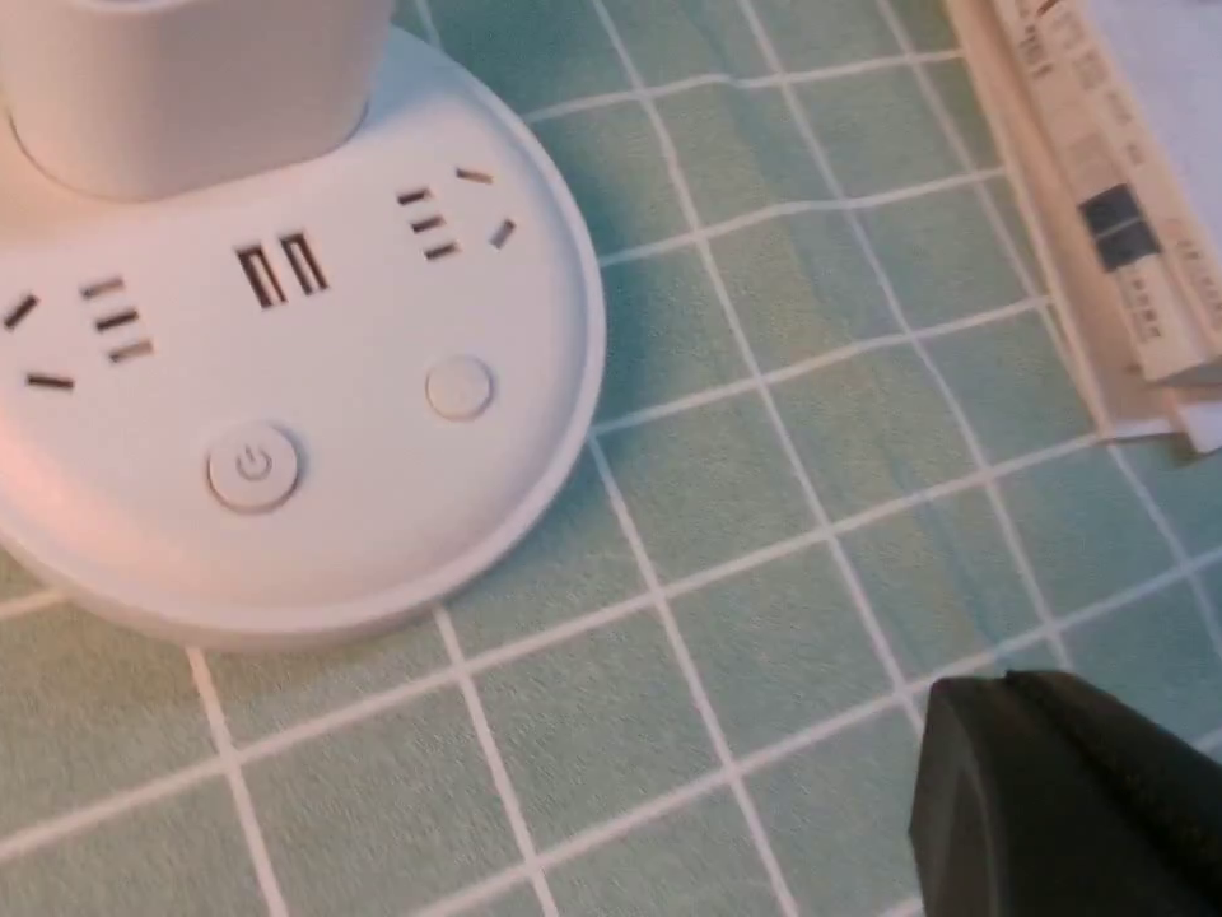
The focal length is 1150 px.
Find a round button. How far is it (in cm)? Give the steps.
Position in the image: (252, 462)
Edges: (208, 467), (298, 467)
Apparent size = 298 - 208 = 90 px
Real size ≈ 1.5 cm
Depth = focal length × real size / apparent size = 1150 × 1.5 / 90 = 19.2 cm
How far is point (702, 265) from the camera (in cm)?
27.8
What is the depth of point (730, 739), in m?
0.241
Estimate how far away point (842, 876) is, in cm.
23.8
